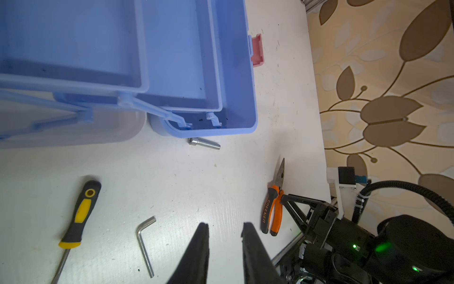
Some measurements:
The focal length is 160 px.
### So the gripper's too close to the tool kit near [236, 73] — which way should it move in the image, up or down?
down

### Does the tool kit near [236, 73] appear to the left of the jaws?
No.

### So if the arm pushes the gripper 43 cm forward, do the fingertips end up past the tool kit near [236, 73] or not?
Yes.

